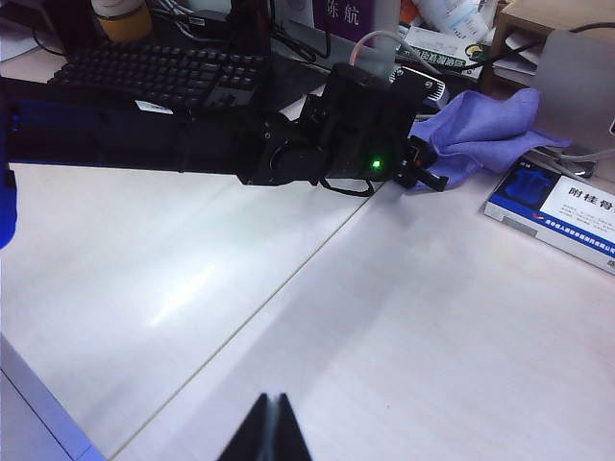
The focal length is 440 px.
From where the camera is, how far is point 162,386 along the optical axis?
1.370 feet

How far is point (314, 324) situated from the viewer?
45.1cm

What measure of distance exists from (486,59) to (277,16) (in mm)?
345

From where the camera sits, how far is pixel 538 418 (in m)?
0.383

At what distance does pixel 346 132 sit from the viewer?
1.404 ft

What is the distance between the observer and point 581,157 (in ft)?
1.788

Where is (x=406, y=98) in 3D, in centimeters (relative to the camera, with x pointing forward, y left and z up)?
(45.2, -9.7, 13.5)

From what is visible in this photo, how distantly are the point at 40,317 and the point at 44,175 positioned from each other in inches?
9.57

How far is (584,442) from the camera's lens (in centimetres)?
36.8

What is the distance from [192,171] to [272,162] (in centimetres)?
7.1

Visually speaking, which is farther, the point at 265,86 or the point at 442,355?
the point at 265,86

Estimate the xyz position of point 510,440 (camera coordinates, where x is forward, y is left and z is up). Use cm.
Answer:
(37.2, -16.8, -17.9)

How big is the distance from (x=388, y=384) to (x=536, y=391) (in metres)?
0.132

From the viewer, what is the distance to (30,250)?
534 millimetres

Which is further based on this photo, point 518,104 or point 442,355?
point 518,104

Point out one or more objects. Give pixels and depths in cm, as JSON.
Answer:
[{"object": "rag", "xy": [490, 130], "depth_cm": 54.6}, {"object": "bare table", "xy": [432, 318], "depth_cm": 44.8}]

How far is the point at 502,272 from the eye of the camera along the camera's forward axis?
0.481m

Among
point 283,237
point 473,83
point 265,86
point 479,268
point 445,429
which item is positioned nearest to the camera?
point 445,429
